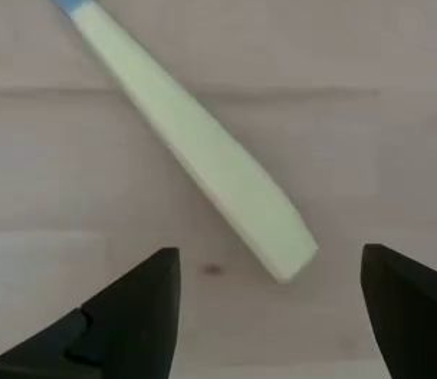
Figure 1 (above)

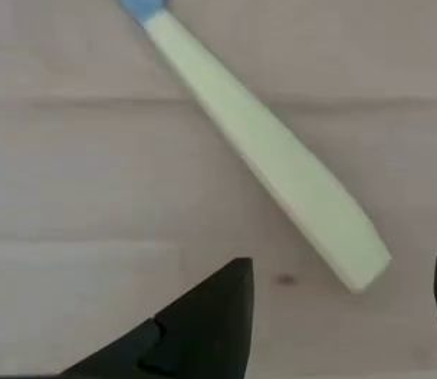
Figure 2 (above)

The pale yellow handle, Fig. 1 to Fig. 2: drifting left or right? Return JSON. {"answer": "right"}
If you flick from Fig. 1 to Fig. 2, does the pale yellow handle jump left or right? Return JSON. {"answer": "right"}
